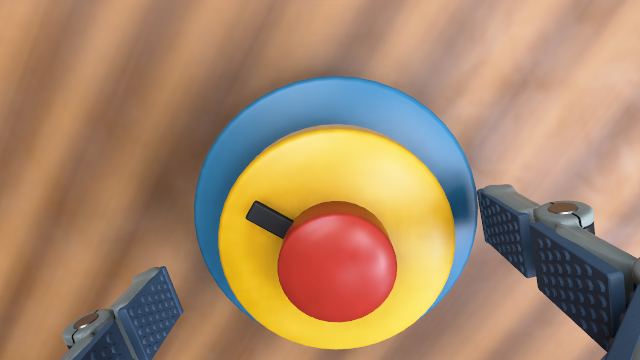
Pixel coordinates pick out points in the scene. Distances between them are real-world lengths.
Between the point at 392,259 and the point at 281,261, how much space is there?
38 mm

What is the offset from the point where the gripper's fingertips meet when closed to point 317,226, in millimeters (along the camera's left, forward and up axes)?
(2, -41, 17)

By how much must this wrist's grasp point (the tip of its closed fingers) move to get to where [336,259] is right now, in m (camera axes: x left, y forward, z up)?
(-0.004, -0.041, 0.006)

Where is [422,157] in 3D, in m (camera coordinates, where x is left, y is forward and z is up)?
(-0.044, 0.163, 0.010)

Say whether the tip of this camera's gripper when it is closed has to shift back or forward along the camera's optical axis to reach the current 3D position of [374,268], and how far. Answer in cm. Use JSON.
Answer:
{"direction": "back", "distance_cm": 4.0}

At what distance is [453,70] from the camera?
0.624 ft

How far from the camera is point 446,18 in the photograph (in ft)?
0.604

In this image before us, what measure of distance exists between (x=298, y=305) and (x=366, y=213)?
4.0 cm

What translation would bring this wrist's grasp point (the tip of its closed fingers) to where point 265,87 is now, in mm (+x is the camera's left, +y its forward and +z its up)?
(29, 27, 79)

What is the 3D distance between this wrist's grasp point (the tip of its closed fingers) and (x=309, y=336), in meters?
0.034

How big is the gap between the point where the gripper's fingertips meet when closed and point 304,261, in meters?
0.041

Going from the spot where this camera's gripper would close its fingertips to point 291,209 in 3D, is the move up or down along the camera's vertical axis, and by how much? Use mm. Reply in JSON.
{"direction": "up", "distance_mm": 21}

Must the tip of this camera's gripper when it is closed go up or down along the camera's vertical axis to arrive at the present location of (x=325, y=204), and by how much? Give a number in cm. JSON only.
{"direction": "up", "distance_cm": 2.3}

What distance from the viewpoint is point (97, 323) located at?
0.428 feet

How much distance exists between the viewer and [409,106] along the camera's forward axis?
16.1cm

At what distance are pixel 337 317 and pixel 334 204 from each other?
40mm

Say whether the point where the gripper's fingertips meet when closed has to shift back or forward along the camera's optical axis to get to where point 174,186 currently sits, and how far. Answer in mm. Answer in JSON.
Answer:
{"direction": "forward", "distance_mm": 41}

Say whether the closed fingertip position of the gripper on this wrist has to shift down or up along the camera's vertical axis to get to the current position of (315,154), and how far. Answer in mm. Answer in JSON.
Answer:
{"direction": "up", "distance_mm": 41}

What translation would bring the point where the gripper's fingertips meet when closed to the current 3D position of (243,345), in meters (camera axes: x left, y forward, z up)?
(0.048, 0.065, -0.069)

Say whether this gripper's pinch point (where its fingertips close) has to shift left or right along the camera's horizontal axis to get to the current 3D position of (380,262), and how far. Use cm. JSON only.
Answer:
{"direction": "right", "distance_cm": 1.9}
